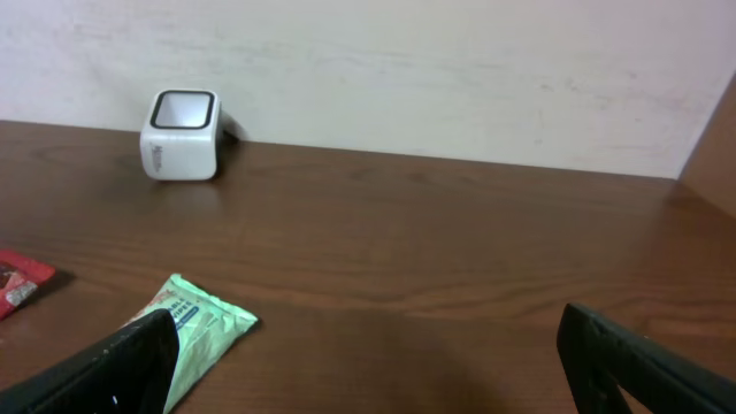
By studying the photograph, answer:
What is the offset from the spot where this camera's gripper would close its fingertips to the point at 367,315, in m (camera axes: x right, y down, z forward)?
(0.002, 0.057, 0.217)

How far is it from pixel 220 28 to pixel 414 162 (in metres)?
0.343

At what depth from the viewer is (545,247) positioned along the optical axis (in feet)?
1.375

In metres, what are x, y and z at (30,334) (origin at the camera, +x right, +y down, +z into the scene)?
(-0.245, 0.094, 0.271)

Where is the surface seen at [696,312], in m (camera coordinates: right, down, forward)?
(0.313, 0.101, 0.349)

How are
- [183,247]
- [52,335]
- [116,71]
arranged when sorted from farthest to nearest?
[116,71] > [183,247] > [52,335]

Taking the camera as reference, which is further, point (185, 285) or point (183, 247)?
point (183, 247)

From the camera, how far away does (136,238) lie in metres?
0.373

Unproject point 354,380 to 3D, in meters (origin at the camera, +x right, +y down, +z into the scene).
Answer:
(-0.007, 0.122, 0.260)

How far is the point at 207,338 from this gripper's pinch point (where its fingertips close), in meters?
0.199

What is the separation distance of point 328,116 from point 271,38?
0.136 meters

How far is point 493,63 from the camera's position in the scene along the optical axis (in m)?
0.545

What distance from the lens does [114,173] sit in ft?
1.585

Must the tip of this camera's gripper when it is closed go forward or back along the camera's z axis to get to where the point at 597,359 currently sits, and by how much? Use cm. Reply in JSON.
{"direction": "back", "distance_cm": 1.7}

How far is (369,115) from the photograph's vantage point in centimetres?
58.4

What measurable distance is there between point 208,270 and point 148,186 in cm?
19.2

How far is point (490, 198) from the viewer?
1.668ft

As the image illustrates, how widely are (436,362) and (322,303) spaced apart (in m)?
0.105

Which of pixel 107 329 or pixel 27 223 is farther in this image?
pixel 27 223

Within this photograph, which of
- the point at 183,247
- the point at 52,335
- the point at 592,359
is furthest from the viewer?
the point at 183,247

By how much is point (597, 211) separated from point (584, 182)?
0.094m

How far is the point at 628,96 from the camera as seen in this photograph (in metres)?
0.566

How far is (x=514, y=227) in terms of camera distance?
1.475ft

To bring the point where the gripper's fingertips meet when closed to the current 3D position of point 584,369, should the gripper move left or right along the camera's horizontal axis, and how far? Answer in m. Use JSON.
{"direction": "right", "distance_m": 0.049}

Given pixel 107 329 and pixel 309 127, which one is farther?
pixel 309 127

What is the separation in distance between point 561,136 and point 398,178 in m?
0.286

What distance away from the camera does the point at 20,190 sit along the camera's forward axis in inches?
16.98
